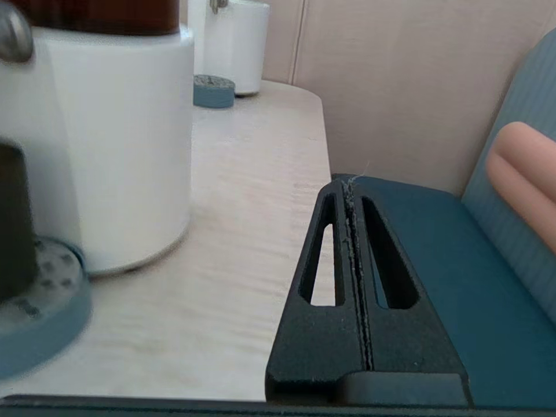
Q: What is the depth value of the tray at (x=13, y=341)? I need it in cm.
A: Measured from the camera, the tray at (x=13, y=341) is 29.2 centimeters away.
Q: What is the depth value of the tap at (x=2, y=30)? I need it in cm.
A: Measured from the camera, the tap at (x=2, y=30) is 27.5 centimeters away.
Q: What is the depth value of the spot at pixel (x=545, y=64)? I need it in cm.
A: Measured from the camera, the spot at pixel (x=545, y=64) is 104.3 centimeters away.
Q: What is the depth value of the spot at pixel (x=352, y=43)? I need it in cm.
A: Measured from the camera, the spot at pixel (x=352, y=43) is 124.2 centimeters away.
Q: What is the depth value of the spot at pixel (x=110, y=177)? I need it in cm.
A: Measured from the camera, the spot at pixel (x=110, y=177) is 35.0 centimeters away.
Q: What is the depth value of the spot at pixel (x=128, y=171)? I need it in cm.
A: Measured from the camera, the spot at pixel (x=128, y=171) is 35.8 centimeters away.
